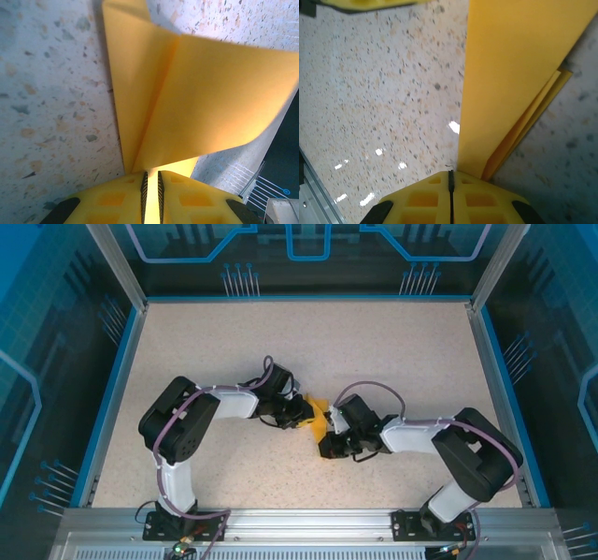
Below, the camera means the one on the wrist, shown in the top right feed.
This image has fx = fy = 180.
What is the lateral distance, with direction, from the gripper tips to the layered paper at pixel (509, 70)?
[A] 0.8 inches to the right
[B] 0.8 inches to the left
A
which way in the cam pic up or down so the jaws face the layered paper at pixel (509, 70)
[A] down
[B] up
B
